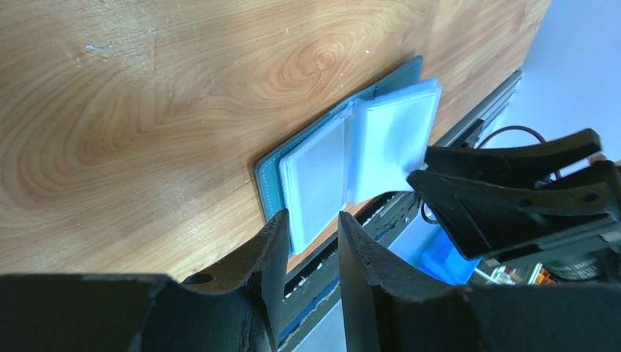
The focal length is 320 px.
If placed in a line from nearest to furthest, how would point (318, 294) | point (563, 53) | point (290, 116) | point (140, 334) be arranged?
point (140, 334) → point (290, 116) → point (318, 294) → point (563, 53)

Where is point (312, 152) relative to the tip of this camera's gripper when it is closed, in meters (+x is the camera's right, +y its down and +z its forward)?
(-0.001, -0.033, 0.033)

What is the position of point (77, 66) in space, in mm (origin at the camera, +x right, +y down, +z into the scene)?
(-68, -32, 89)

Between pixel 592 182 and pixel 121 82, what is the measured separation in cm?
26.8

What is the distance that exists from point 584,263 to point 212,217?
0.247m

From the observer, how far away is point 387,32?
7.84 inches

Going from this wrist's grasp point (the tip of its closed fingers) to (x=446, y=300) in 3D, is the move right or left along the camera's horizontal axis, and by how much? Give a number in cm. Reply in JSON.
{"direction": "right", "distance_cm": 1.6}

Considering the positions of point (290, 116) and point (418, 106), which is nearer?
point (290, 116)

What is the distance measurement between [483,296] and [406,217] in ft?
1.466

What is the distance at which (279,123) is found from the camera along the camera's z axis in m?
0.164

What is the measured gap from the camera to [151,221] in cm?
13.4

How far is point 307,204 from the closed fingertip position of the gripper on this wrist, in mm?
56

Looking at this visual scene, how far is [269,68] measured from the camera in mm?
142

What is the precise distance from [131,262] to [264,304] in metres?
0.098

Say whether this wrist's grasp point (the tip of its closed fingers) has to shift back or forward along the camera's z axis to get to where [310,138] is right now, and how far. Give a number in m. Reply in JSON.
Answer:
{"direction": "forward", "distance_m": 0.028}

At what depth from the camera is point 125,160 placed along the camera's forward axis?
113mm

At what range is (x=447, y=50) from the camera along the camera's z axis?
285 mm

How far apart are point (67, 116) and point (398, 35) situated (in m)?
0.189

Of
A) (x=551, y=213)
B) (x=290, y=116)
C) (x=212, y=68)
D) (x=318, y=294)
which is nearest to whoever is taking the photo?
(x=212, y=68)

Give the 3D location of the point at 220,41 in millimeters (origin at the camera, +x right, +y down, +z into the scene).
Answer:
(-36, -52, 118)

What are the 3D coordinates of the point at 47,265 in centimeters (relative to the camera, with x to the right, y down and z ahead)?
(-9.4, 3.0, 11.0)

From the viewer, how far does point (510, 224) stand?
0.727ft

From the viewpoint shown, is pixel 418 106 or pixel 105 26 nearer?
pixel 105 26

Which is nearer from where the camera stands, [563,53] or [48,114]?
[48,114]

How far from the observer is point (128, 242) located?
5.12 inches

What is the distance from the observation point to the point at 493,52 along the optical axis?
40.1 centimetres

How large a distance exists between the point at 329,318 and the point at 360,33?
347mm
